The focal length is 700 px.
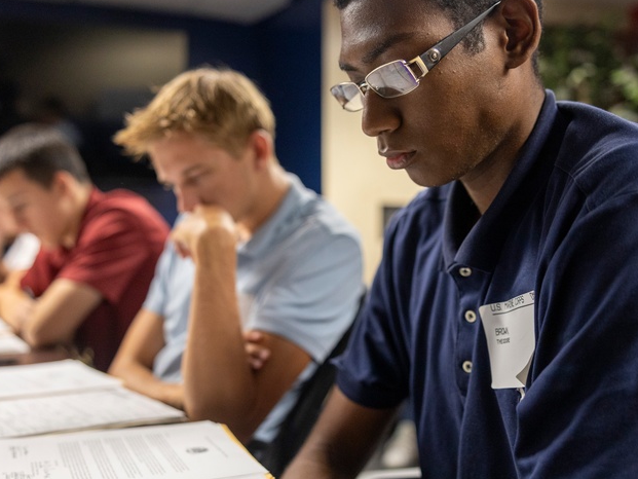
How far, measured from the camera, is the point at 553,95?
0.84 metres

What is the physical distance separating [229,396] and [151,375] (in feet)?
1.24

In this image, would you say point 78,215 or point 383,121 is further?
point 78,215

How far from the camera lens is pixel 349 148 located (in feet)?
10.3

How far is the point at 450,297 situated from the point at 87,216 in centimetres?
157

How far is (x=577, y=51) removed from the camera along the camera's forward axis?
344cm

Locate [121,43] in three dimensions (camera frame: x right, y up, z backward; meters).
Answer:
(-1.17, 1.16, -4.13)

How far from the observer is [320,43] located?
10.8 feet

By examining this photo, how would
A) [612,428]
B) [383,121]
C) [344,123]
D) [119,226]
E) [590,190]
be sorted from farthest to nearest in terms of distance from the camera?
[344,123] > [119,226] > [383,121] > [590,190] > [612,428]

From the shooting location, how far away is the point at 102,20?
4.10 m

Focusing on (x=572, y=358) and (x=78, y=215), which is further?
(x=78, y=215)

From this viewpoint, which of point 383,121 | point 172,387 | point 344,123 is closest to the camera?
point 383,121

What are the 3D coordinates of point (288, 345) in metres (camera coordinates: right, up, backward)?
(-0.06, -0.20, -1.32)

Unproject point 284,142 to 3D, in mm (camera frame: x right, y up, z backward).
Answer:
(-206, 572, -4127)

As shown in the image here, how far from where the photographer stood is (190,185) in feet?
4.86

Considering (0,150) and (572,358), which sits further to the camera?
(0,150)

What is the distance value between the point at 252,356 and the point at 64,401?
33cm

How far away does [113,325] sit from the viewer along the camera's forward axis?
2.01 meters

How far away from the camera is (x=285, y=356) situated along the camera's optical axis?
4.31ft

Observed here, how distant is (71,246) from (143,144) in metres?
0.86

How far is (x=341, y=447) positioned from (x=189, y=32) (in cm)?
343

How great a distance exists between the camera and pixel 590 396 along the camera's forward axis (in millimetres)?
563

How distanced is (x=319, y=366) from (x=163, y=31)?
3285mm
